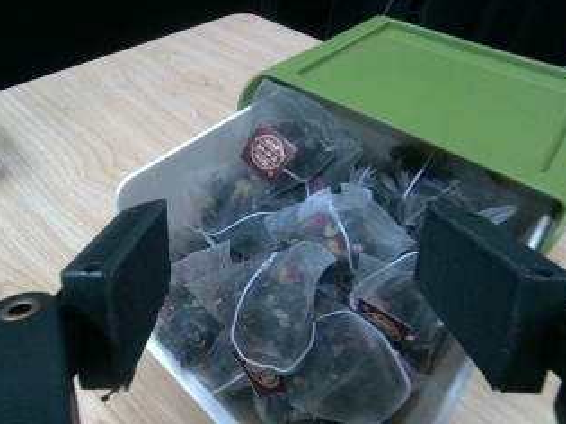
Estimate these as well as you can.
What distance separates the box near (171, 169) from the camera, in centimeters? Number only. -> 17.1
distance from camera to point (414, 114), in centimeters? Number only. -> 18.2
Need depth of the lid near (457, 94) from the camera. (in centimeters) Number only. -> 20.2
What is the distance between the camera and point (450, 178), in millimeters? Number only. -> 172
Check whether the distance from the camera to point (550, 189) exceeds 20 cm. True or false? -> false
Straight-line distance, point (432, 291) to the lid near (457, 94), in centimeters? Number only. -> 14.1
